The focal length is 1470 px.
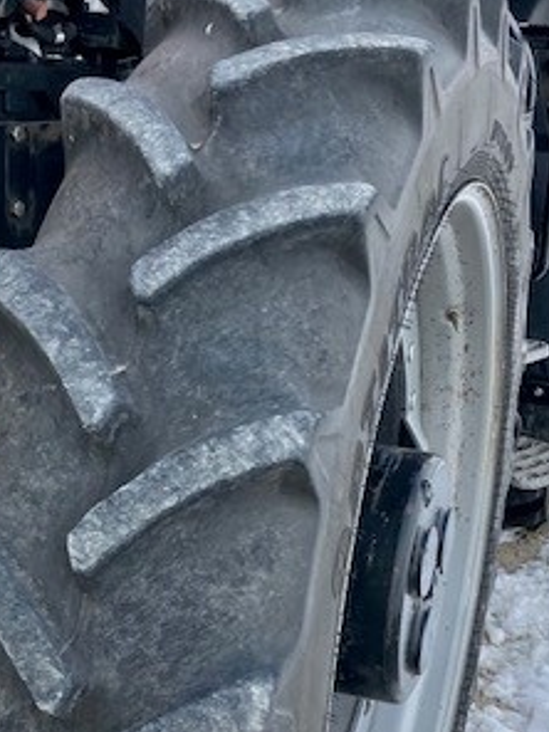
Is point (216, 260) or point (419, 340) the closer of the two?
point (216, 260)

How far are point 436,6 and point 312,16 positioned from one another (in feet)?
0.57

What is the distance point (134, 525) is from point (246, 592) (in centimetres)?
11

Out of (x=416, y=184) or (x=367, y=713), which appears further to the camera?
(x=367, y=713)

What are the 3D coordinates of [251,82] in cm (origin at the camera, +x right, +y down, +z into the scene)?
(-2, -26, 139)

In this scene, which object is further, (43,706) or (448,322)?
(448,322)

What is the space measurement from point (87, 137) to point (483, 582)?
3.65 ft

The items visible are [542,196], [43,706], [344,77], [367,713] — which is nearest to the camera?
[43,706]

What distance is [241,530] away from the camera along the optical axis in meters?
1.21

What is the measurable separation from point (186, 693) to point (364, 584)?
0.47 metres

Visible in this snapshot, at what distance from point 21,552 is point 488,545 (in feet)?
3.78

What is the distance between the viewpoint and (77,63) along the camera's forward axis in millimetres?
2178

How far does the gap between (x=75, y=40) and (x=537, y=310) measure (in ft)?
4.05

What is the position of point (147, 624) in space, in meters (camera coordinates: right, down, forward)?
(-0.11, 0.21, 1.20)

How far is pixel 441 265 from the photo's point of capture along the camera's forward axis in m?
2.02

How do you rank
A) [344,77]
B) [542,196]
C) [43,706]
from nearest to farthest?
1. [43,706]
2. [344,77]
3. [542,196]

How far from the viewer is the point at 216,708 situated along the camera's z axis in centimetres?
116

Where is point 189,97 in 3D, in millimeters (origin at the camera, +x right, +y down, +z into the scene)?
(-81, -255, 1437)

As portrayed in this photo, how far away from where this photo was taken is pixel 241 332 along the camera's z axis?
128 cm

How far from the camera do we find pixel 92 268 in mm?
1328

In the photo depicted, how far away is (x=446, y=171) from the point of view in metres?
1.60

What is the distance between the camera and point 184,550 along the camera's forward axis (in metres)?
1.21

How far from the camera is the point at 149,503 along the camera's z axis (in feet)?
3.91
